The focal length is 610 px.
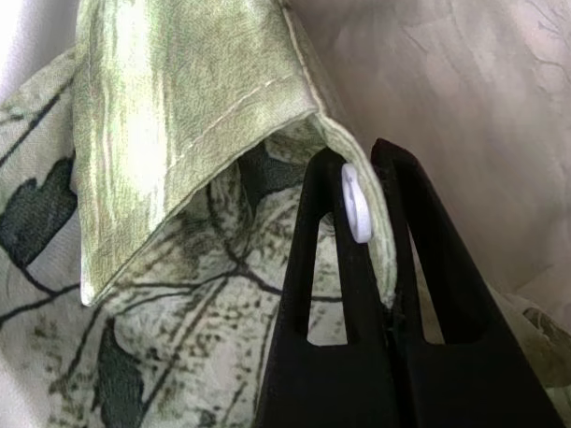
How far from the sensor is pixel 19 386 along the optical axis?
128 millimetres

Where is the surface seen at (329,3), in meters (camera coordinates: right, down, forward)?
(0.013, -0.064, 0.180)

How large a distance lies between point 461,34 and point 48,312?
16.0 cm

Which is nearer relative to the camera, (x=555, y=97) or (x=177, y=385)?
(x=177, y=385)

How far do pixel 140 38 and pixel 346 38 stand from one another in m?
0.08

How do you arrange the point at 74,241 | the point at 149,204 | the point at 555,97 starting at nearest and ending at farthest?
the point at 149,204, the point at 74,241, the point at 555,97

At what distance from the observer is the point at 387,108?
189mm

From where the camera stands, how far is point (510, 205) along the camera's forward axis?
0.21m

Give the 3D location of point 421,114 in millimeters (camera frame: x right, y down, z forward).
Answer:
(44, -33, 196)

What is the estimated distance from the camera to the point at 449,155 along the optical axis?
199mm

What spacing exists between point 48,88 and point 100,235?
0.04m

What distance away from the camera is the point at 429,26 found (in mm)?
200

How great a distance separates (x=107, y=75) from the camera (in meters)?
0.13

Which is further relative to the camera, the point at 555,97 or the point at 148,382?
the point at 555,97

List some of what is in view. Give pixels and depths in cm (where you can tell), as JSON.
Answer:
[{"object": "fabric", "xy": [176, 31], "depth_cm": 11.8}, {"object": "white button", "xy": [356, 201]}]

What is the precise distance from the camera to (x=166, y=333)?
14.8 centimetres

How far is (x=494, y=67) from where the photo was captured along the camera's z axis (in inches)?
8.48

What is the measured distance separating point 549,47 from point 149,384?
19.3 cm
